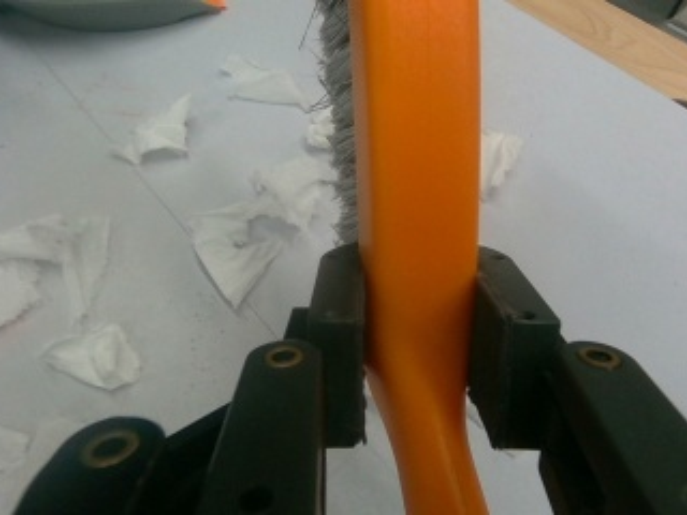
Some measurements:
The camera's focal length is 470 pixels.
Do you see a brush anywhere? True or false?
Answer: true
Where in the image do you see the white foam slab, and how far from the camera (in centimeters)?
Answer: I don't see any white foam slab in this image.
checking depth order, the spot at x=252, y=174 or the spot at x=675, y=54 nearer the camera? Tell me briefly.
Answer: Looks like the spot at x=252, y=174.
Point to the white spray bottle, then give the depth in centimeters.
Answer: This image doesn't seem to have a white spray bottle in it.
